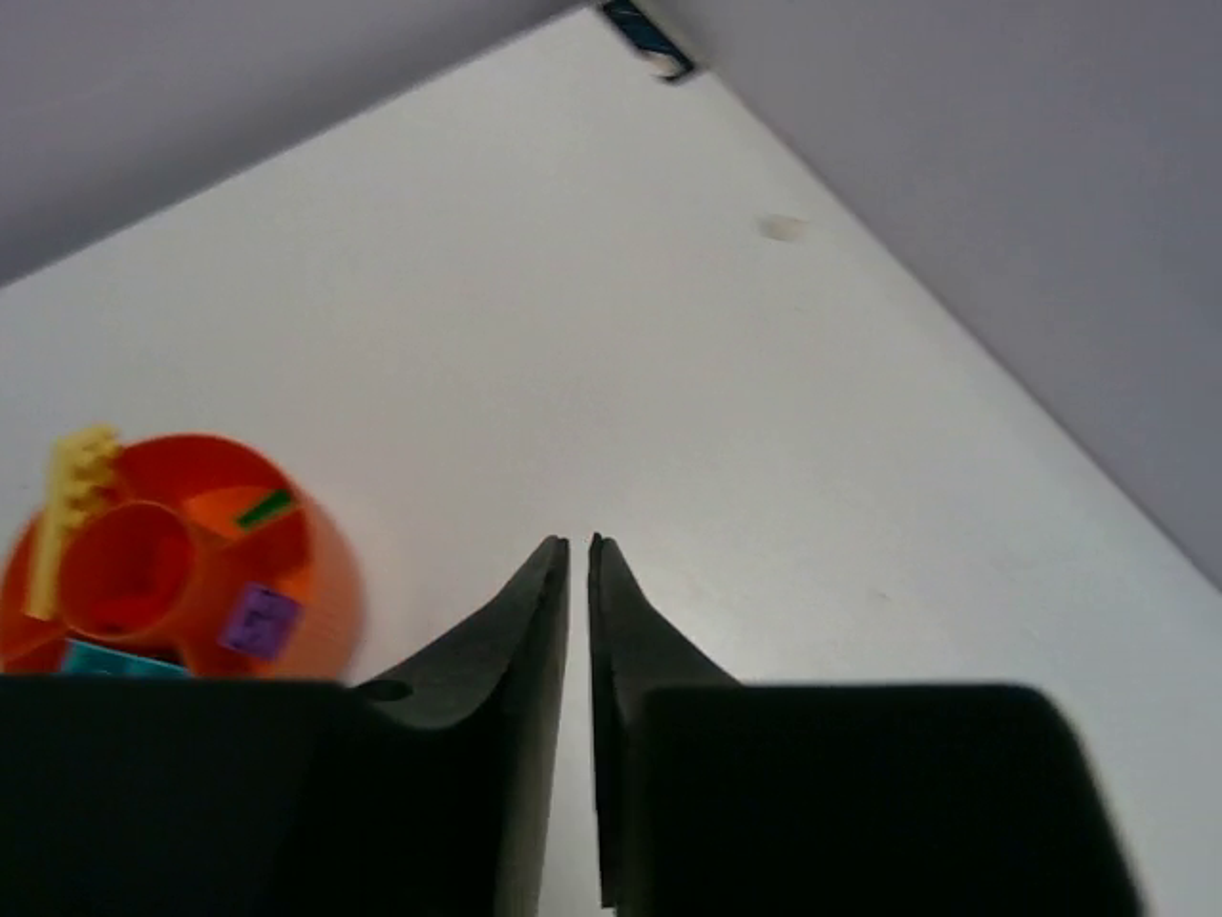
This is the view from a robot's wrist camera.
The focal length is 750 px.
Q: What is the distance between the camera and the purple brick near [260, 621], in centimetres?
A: I'd say 35.8 centimetres.
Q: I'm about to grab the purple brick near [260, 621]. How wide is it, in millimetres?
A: roughly 29 millimetres
